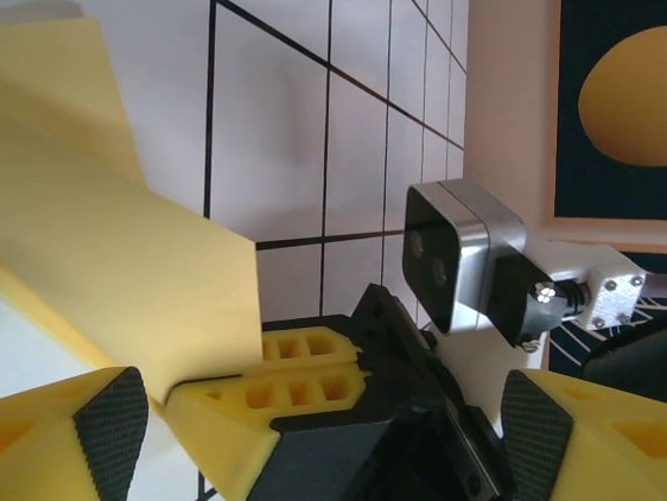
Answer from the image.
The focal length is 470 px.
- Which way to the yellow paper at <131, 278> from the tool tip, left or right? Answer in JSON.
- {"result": "left"}
